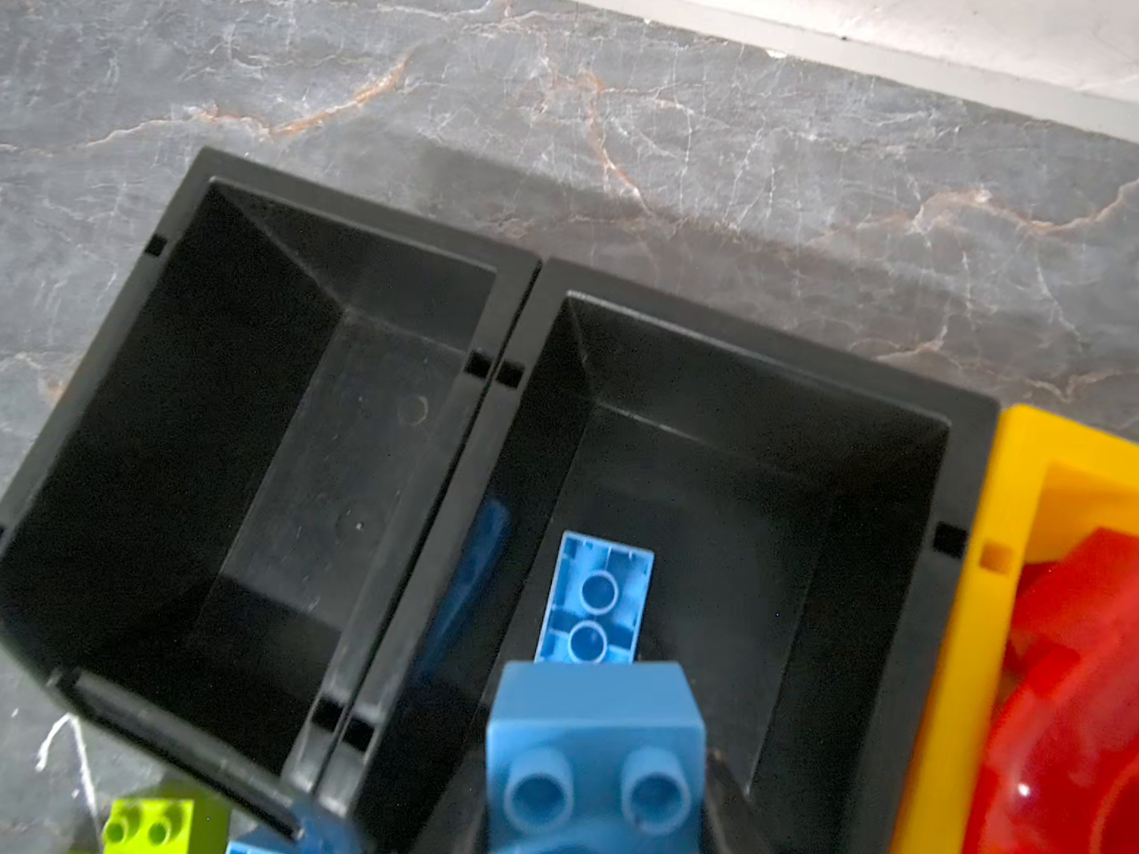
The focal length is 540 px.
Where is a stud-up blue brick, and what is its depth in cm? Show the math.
Position in the image: (597, 734)
Endpoints: (488, 802), (702, 802)
Size in pixels = 702 − 488 = 214 px
True size ≈ 3.1 cm
Depth = focal length × true size ÷ size in pixels = 540 × 3.1 ÷ 214 = 7.8 cm
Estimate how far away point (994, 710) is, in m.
0.112
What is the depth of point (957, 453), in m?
0.123
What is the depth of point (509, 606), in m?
0.192
